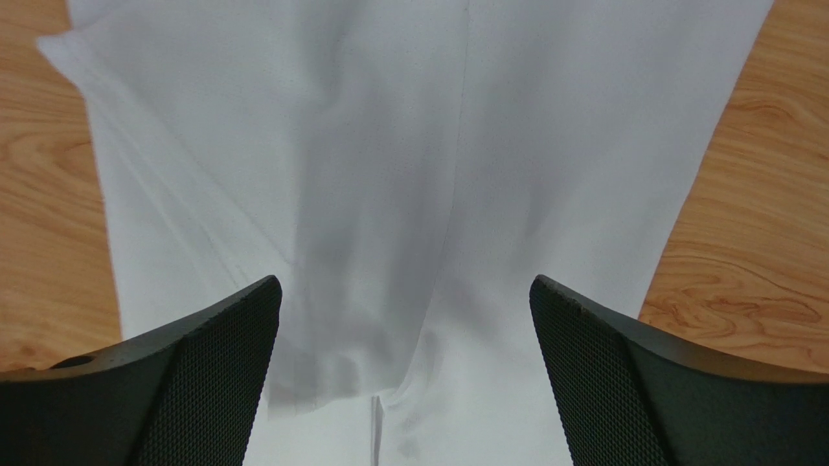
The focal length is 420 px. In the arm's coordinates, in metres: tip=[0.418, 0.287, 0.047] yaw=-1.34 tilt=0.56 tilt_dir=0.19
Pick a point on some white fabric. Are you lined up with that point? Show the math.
White fabric: at (398, 153)
Where the gripper would land: (407, 255)
Gap right in the picture ~ -0.004 m
Gap up in the picture ~ 0.042 m
Picture right, in the arm's axes = (cos(yaw), sin(yaw)) = (cos(-1.34), sin(-1.34)) = (0.229, -0.973)
Picture up, in the arm's axes = (-sin(yaw), cos(yaw)) = (0.973, 0.229)
Move = gap right * picture right + gap up * picture up = -0.004 * (0.229, -0.973) + 0.042 * (0.973, 0.229) = (0.040, 0.014) m
Target = tip + move = (0.418, 0.287) + (0.040, 0.014) = (0.458, 0.301) m
Distance to move = sqrt(0.040**2 + 0.014**2) = 0.042 m
Lined up (within 0.02 m)? 0.042 >= 0.02, so no
